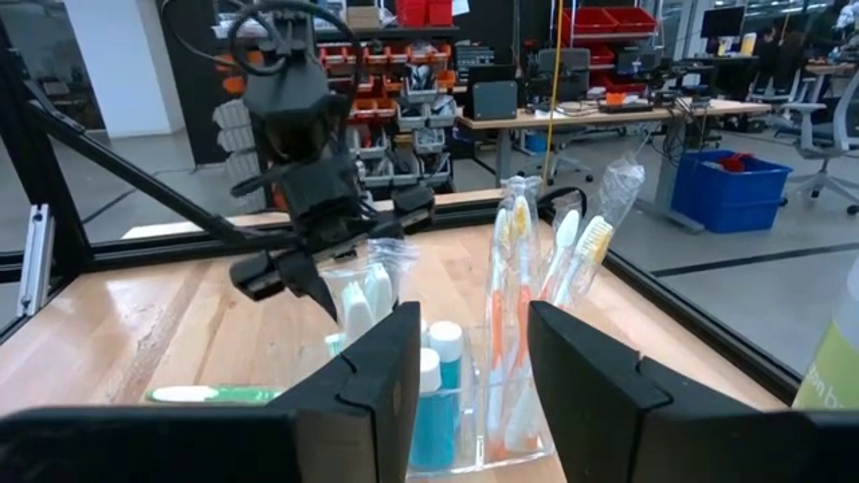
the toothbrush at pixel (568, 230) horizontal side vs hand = right
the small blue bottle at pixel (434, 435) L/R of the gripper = left
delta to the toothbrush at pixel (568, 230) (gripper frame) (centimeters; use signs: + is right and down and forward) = (9.2, 5.1, 21.9)
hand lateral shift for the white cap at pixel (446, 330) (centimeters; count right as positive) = -0.2
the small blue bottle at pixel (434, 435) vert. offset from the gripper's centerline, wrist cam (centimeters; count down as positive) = 17.0
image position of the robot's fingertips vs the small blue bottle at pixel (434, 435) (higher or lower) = higher
